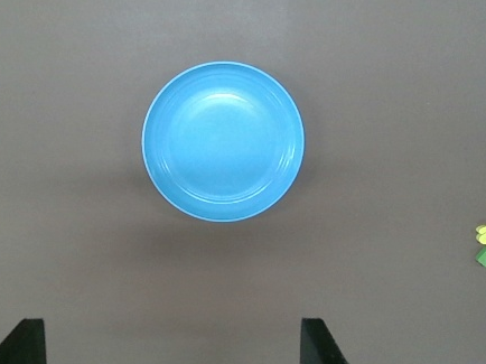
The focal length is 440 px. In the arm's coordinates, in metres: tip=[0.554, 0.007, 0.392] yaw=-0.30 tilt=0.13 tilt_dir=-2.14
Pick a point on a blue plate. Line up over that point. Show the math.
Blue plate: at (224, 142)
Spot straight below the gripper: (204, 146)
Offset right in the image: about 0.025 m
Offset up in the image: about 0.005 m
Image right, in the arm's axes = (cos(yaw), sin(yaw)) = (cos(-0.30), sin(-0.30)) = (0.955, -0.296)
Image up, in the arm's axes = (-sin(yaw), cos(yaw)) = (0.296, 0.955)
Move = offset right * image right + offset up * image up = 0.025 * (0.955, -0.296) + 0.005 * (0.296, 0.955) = (0.025, -0.003) m
Target = tip + move = (0.554, 0.007) + (0.025, -0.003) = (0.579, 0.004) m
Distance to move = sqrt(0.025^2 + (-0.003)^2) = 0.025 m
Lined up before the move (within 0.02 m)? 0.025 >= 0.02, so no
